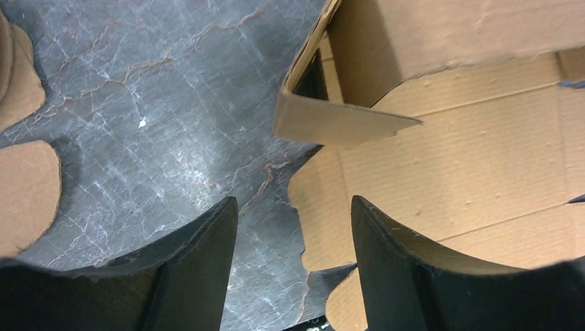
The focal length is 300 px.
Would the cardboard near (29, 160) mostly fit inside a crop of the image's left half? -> yes
Would the box near (450, 67) be right of centre in a horizontally flipped copy of this image? -> no
Suppose the planner mirrors the frame horizontally. Which side, left or right, holds the box near (450, 67)? -> left
